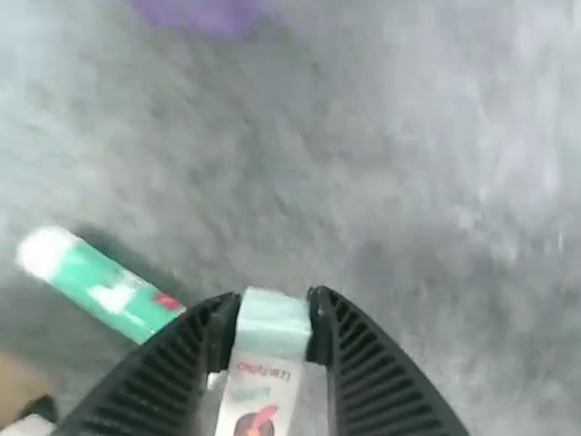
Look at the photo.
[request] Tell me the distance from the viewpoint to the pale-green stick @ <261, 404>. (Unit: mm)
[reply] 122 millimeters
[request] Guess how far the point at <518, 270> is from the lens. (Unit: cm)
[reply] 16.5 centimeters
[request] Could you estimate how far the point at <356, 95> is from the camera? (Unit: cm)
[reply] 17.7 centimeters
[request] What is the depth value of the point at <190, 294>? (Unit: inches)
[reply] 7.4 inches
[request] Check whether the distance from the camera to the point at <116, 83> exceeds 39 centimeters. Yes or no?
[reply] no
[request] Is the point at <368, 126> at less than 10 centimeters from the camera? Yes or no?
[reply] no
